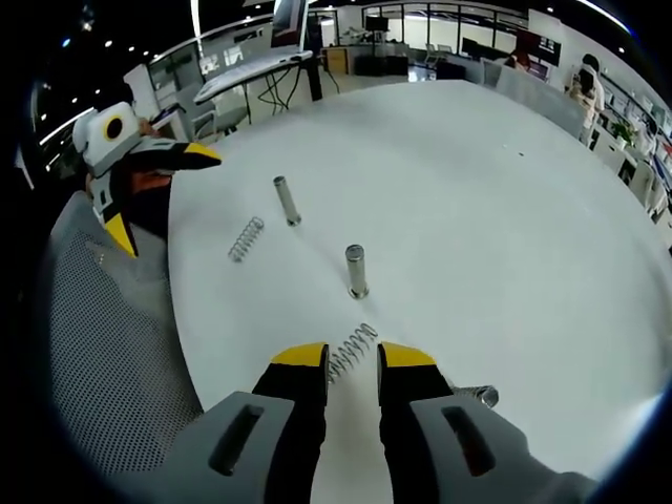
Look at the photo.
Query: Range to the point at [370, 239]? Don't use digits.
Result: Twenty-one centimetres.
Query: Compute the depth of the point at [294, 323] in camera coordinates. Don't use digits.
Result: Seventeen centimetres.
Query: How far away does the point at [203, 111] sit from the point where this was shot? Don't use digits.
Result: One hundred forty-eight centimetres.
